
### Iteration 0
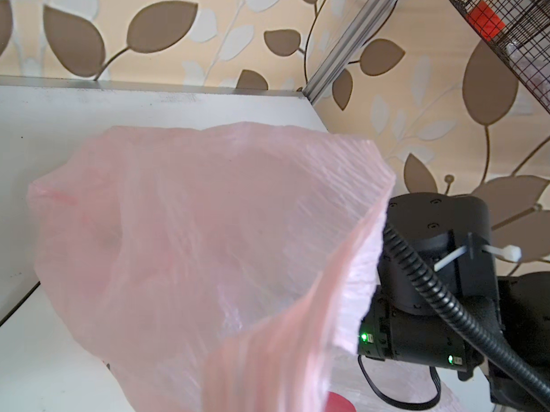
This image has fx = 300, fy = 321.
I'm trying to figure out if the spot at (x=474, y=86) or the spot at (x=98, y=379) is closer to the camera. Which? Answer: The spot at (x=98, y=379).
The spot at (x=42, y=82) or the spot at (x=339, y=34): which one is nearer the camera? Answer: The spot at (x=42, y=82).

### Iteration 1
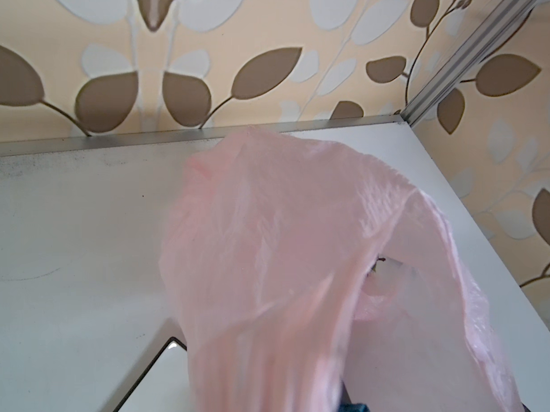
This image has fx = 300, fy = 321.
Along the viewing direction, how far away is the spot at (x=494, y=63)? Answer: 0.616 meters.
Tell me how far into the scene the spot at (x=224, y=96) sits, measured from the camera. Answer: 0.452 meters.
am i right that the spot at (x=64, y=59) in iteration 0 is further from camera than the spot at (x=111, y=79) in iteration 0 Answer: No.
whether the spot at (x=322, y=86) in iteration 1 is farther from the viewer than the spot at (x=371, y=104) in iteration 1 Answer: No.

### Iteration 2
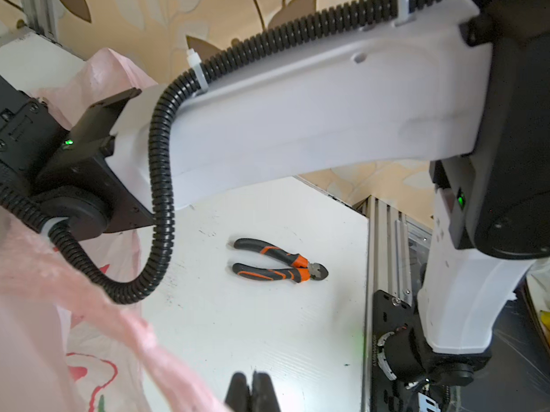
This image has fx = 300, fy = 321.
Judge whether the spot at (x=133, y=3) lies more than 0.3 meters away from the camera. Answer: Yes.
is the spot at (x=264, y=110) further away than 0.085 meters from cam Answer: Yes.
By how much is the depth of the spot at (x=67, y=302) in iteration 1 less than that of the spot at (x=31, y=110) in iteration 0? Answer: 0.073 meters.
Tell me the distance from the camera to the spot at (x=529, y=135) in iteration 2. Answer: 0.113 meters.
